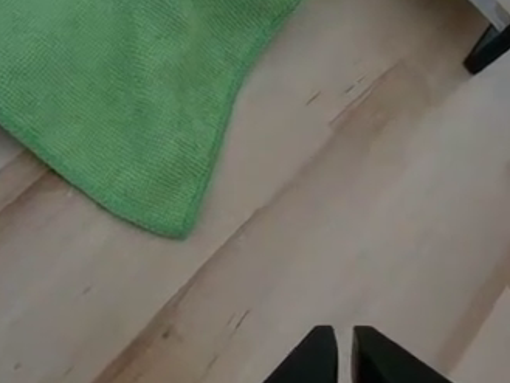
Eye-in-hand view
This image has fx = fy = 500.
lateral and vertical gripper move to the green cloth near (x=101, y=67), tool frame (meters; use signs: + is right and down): (-0.10, -0.06)
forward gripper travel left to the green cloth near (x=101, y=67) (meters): 0.15
